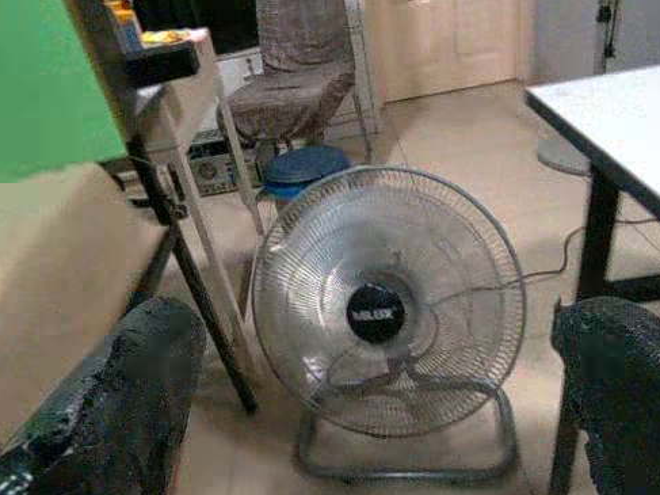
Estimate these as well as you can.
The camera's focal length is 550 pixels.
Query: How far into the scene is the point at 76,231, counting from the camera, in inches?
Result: 20.0
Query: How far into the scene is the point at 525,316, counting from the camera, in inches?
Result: 30.2
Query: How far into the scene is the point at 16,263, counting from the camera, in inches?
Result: 17.0
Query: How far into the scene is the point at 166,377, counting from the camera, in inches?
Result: 3.2
